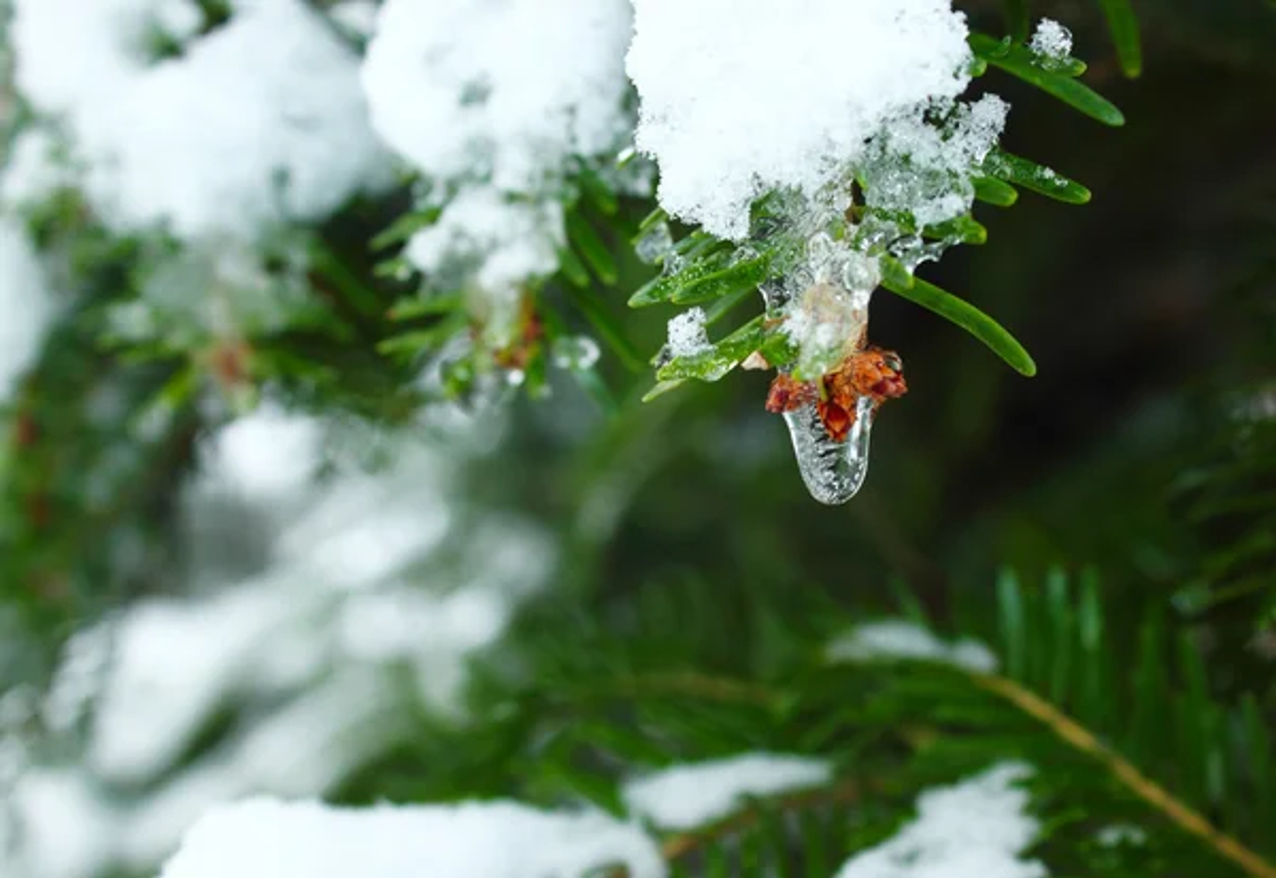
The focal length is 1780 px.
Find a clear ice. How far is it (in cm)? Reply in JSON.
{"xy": [804, 421], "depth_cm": 19.8}
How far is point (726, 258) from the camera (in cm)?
19.4
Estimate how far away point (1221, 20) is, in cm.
28.6
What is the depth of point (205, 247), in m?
0.26
